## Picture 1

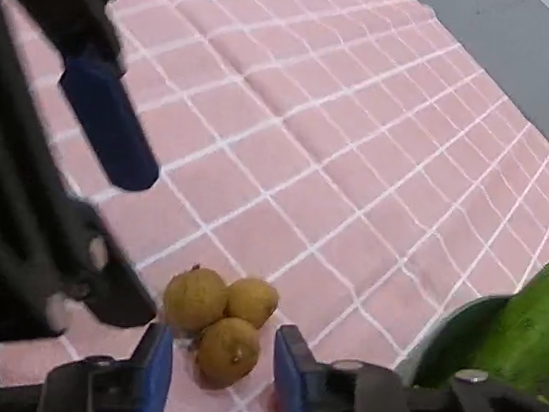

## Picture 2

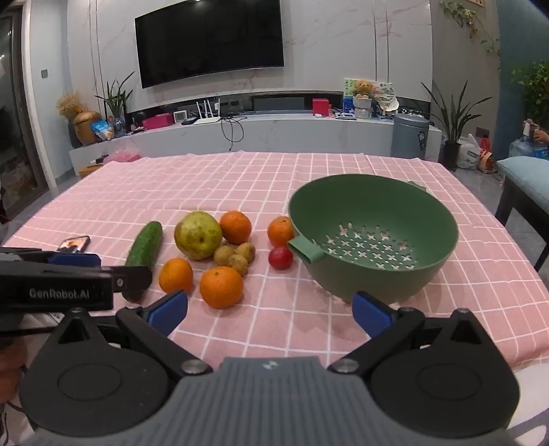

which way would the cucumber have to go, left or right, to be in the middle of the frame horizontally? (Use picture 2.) right
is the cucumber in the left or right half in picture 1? right
